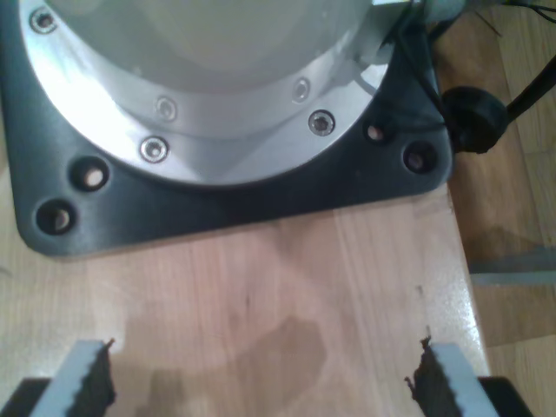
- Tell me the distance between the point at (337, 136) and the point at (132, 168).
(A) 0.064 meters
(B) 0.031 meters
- (A) 0.064 meters
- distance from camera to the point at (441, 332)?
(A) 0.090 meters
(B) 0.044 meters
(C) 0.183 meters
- (C) 0.183 meters
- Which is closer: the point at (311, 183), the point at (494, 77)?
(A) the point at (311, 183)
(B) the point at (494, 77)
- (A) the point at (311, 183)
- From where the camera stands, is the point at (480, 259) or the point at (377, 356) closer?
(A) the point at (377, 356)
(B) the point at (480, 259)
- (A) the point at (377, 356)
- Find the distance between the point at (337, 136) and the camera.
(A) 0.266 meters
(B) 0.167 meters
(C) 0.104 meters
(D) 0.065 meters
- (B) 0.167 meters
